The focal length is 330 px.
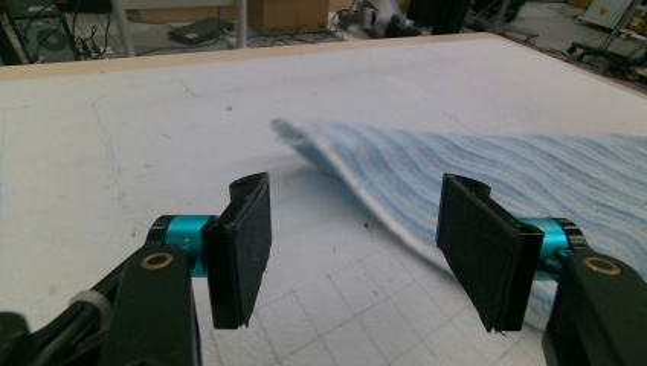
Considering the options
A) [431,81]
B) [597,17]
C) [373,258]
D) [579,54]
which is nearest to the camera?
[373,258]

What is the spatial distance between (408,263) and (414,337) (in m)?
0.041

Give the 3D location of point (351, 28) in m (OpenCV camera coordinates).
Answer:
(0.201, -1.118, 2.382)

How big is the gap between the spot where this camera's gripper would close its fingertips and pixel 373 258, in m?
0.076

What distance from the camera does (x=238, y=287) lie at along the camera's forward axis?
0.240ft

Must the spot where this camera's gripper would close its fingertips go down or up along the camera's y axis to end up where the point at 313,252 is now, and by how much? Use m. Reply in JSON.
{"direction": "down", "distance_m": 0.030}

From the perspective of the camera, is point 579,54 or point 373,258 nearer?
point 373,258

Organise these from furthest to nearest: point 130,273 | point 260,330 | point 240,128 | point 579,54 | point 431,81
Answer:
point 579,54
point 431,81
point 240,128
point 260,330
point 130,273

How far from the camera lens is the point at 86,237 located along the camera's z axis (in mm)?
165

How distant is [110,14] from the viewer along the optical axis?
2003 mm

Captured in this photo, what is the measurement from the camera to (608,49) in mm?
2920

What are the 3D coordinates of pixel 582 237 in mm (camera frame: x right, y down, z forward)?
(57, 12, 73)

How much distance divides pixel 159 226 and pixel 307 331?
0.306 ft

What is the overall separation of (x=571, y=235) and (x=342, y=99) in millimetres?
260

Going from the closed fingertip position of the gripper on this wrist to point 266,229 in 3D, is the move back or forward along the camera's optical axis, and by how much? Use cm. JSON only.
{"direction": "back", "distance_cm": 1.8}

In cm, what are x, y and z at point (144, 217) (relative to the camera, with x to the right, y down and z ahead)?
(-9.8, 1.9, 17.9)

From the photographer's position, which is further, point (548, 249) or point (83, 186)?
point (83, 186)

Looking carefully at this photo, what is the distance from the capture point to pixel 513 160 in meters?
0.264

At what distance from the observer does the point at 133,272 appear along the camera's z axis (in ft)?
0.200

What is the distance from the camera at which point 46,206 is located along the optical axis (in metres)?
0.176

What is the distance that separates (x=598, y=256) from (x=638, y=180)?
0.302 meters

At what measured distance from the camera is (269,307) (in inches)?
5.91

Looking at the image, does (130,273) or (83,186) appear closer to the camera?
(130,273)

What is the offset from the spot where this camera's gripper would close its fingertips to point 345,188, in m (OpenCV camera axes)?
(0.005, -0.004, 0.105)

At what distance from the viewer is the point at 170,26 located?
2150 millimetres

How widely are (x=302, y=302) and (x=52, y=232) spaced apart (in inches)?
5.12

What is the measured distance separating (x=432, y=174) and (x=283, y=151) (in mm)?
109
